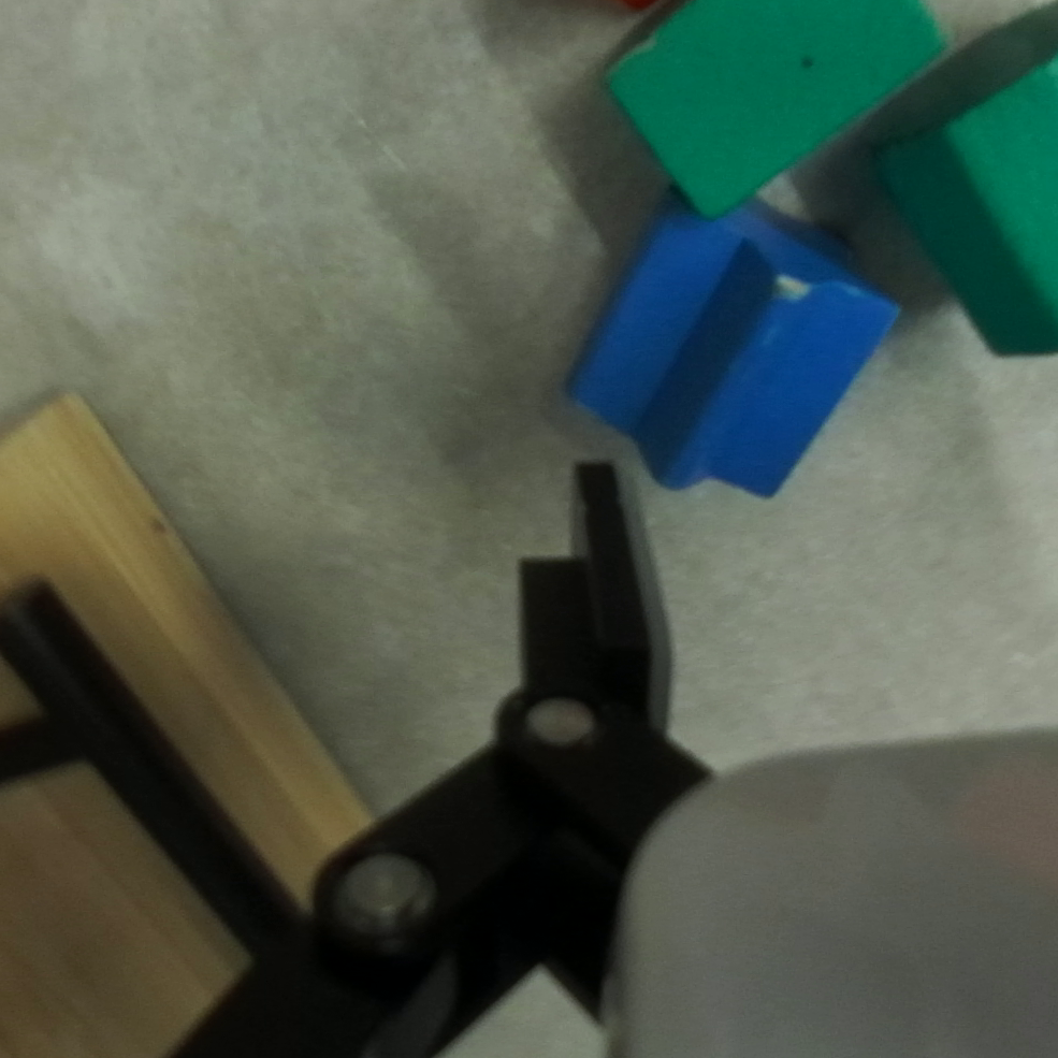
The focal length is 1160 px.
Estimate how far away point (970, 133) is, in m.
0.161
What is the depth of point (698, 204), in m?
0.174
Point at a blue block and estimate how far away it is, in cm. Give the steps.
Location: (737, 360)
Edges: (644, 460), (807, 226)
Span in the image = sqrt((807 - 644)^2 + (460 - 226)^2) = 285 px
Real span: about 4.7 cm
Distance from the camera = focal length * real span / span in the image = 1160 * 4.7 / 285 = 19.1 cm
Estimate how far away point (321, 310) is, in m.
0.233
